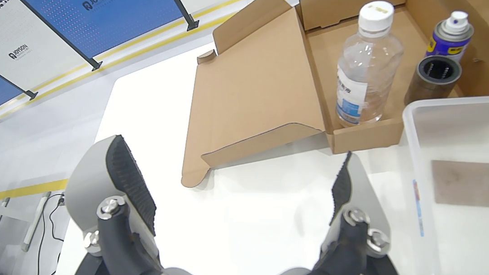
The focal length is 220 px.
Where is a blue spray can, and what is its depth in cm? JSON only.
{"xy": [450, 39], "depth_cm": 25.2}
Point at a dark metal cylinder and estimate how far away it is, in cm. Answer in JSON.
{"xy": [433, 78], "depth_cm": 26.0}
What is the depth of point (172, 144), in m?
0.471
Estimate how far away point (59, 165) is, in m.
1.941
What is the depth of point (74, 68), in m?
2.808
